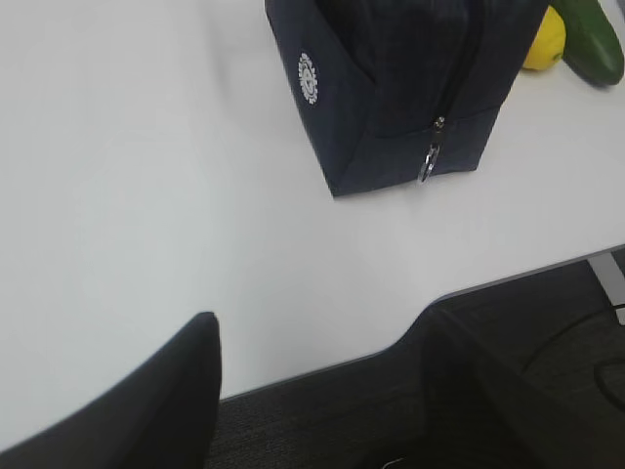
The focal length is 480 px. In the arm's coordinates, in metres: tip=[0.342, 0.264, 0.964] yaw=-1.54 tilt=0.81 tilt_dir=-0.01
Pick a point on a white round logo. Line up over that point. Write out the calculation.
White round logo: at (309, 82)
Spot straight below the gripper: (289, 433)
Offset right in the picture ≈ 0.000 m
Offset up in the picture ≈ 0.205 m
Picture right, in the arm's axes = (cos(yaw), sin(yaw)) = (cos(-1.54), sin(-1.54)) = (0.031, -1.000)
Picture up, in the arm's axes = (-sin(yaw), cos(yaw)) = (1.000, 0.031)
Move = offset right × picture right + offset up × picture up = 0.000 × (0.031, -1.000) + 0.205 × (1.000, 0.031) = (0.205, 0.006) m
New position = tip + move = (0.342, 0.264) + (0.205, 0.006) = (0.547, 0.270) m
Distance to move = √(0.205² + 0.006²) = 0.205 m
Lined up before the move (within 0.02 m)? 0.205 ≥ 0.02, so no
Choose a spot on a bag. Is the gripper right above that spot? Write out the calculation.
Bag: at (400, 82)
Spot straight below the gripper: (289, 433)
Offset right in the picture ≈ 0.046 m
Offset up in the picture ≈ 0.149 m
Picture right, in the arm's axes = (cos(yaw), sin(yaw)) = (cos(-1.54), sin(-1.54)) = (0.031, -1.000)
Picture up, in the arm's axes = (-sin(yaw), cos(yaw)) = (1.000, 0.031)
Move = offset right × picture right + offset up × picture up = 0.046 × (0.031, -1.000) + 0.149 × (1.000, 0.031) = (0.150, -0.041) m
New position = tip + move = (0.342, 0.264) + (0.150, -0.041) = (0.492, 0.223) m
Distance to move = √(0.150² + (-0.041)²) = 0.156 m
Lined up (within 0.02 m)? 0.156 ≥ 0.02, so no
